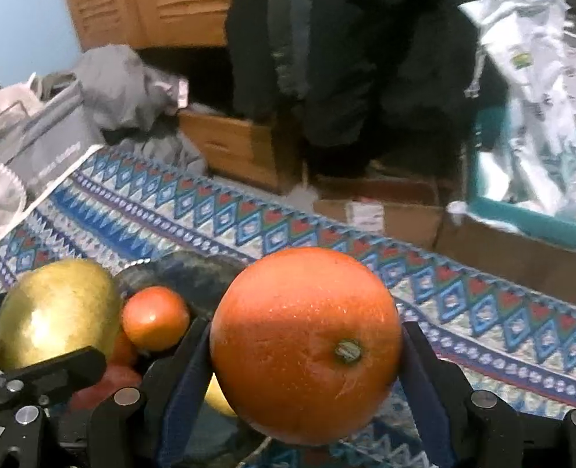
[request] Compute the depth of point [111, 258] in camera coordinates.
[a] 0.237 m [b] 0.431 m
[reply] b
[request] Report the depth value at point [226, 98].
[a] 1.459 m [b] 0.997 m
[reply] b
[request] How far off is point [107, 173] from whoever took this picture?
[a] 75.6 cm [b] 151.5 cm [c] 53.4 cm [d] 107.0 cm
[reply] c
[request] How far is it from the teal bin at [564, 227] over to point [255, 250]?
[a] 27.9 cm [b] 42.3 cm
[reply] b
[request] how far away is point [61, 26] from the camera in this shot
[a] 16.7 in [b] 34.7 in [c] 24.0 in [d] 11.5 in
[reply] b
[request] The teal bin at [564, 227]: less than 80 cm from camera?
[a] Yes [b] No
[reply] a
